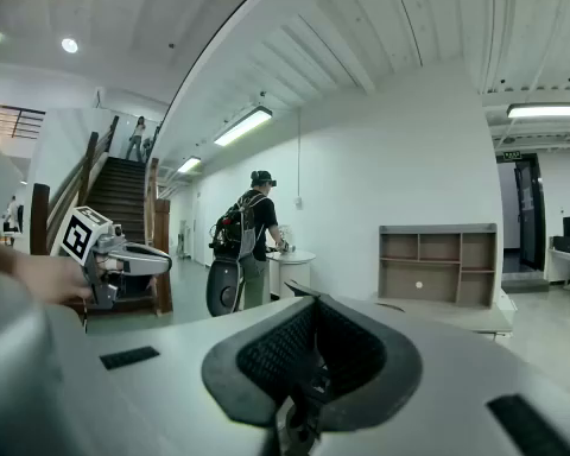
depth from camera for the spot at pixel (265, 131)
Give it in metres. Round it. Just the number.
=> 2.8
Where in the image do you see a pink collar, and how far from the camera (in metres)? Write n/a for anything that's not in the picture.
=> n/a
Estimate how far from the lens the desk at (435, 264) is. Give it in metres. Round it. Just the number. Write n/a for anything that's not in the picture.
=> 1.1
